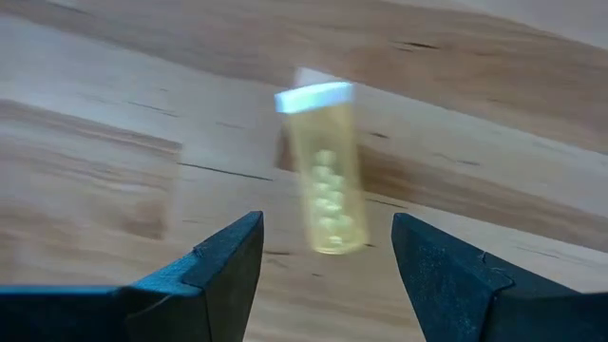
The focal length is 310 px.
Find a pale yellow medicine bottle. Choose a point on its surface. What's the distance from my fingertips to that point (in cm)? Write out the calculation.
Where the fingertips would meet: at (334, 227), depth: about 11.0 cm
Pale yellow medicine bottle: at (326, 171), depth: about 12.8 cm
Forward = object depth - fingertip depth = 12.8 - 11.0 = 1.8 cm
Right of the fingertips: about -0.2 cm
Down from the fingertips: about -2.0 cm
Straight-line distance = sqrt(forward^2 + right^2 + down^2) = sqrt(1.8^2 + (-0.2)^2 + (-2.0)^2) = 2.7 cm
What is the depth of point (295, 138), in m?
0.129
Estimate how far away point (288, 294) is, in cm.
13.8
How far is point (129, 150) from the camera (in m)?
0.129
